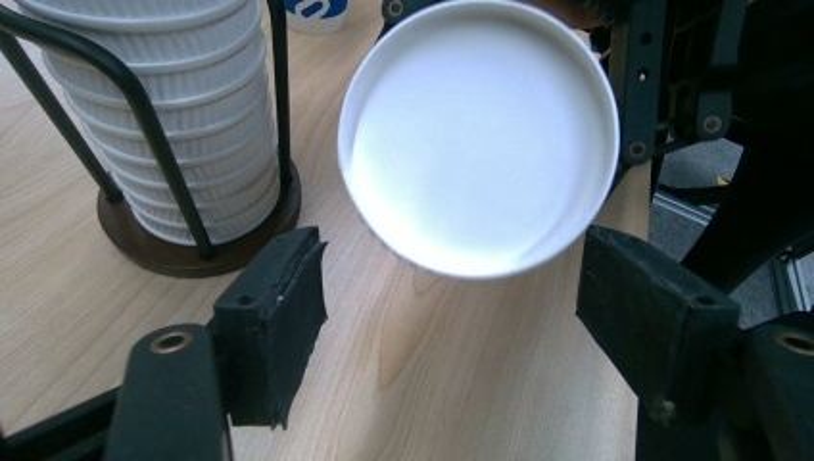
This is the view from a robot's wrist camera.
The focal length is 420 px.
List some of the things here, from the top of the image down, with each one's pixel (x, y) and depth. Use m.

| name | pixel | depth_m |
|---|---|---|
| stacked white ribbed cup | [200, 64] | 0.143 |
| black wire cup holder | [118, 223] | 0.218 |

